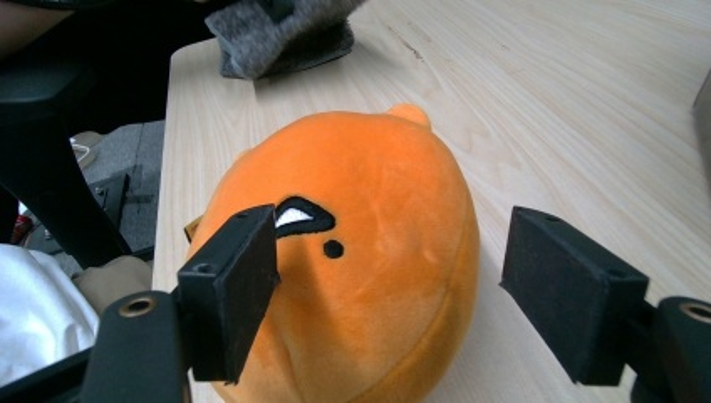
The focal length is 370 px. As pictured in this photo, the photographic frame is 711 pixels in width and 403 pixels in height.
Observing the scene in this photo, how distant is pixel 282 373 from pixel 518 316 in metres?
0.135

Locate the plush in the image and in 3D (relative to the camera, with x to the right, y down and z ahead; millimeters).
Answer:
(369, 209), at (5, 2, 120)

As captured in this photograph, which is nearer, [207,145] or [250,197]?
[250,197]

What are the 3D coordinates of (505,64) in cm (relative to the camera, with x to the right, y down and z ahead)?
(14.2, -12.9, 34.2)

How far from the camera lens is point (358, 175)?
0.128m

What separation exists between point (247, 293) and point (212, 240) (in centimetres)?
1.3

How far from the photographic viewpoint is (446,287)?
0.392 ft

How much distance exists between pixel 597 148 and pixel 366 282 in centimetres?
23.2

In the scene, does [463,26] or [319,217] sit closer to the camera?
[319,217]

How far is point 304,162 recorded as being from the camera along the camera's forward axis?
0.130 m

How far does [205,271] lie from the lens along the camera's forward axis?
6.6 cm

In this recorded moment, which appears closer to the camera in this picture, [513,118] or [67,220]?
[513,118]

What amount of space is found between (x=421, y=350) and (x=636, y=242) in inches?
6.65

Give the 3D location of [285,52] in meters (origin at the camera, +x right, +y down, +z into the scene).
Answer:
(-0.071, -0.152, 0.373)

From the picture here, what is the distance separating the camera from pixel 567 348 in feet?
0.246

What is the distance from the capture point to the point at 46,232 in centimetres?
124.4

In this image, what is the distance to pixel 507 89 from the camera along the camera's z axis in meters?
0.316

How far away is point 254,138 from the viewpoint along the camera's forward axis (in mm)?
322
